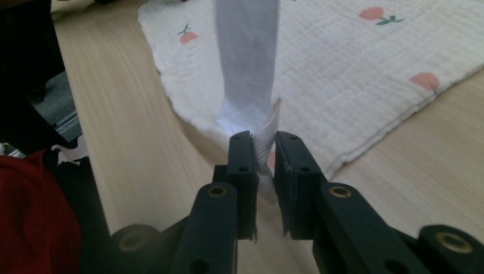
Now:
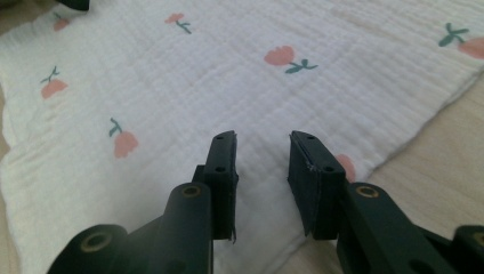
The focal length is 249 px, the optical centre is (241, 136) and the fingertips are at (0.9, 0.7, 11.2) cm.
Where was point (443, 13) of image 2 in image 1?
out of view
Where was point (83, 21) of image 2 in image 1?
out of view
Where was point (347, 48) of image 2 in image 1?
[430, 7]
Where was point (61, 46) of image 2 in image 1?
[188, 11]
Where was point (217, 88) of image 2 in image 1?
[321, 35]
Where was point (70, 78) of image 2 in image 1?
[200, 31]
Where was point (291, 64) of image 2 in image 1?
[381, 19]
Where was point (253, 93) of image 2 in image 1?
[351, 38]
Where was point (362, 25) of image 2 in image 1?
out of view
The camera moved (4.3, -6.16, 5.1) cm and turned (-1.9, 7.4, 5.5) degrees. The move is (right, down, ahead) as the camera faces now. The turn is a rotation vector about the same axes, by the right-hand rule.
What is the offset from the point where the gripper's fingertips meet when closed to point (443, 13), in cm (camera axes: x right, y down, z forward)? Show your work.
In image 1: out of view, so can't triangulate
Estimated depth ≈ 14.0 cm
Right of the camera ≈ 11.5 cm
Down from the camera ≈ -7.0 cm
Offset = (right, down, depth) - fingertips = (11.5, -7.0, 14.0) - (0.9, 0.7, 11.2) = (10.6, -7.7, 2.8) cm
Between the fingers? no
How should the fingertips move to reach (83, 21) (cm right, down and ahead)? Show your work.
In image 1: out of view, so can't triangulate
Estimated depth ≈ 21.0 cm
Right of the camera ≈ -13.5 cm
Down from the camera ≈ -9.9 cm
Offset = (right, down, depth) - fingertips = (-13.5, -9.9, 21.0) - (0.9, 0.7, 11.2) = (-14.4, -10.6, 9.8) cm
Between the fingers? no
